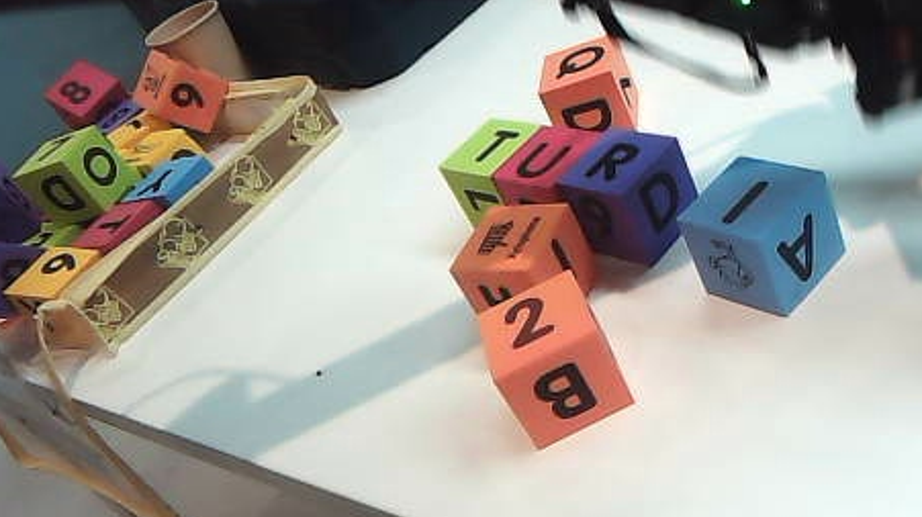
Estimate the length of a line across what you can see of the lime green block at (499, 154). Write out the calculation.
True size ≈ 6.7 cm
Edge pixels: (454, 196), (534, 123)
Size in the image = √((534 − 454)² + (196 − 123)²) = 108 px
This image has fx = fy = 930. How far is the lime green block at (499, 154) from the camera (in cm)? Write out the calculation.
Distance = focal length × true size ÷ size in the image = 930 × 6.7 ÷ 108 = 57.7 cm
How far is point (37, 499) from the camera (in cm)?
205.1
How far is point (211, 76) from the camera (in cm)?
83.5
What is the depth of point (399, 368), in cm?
51.8
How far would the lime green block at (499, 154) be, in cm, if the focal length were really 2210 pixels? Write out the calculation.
Distance = focal length × true size ÷ size in the image = 2210 × 6.7 ÷ 108 = 137.1 cm
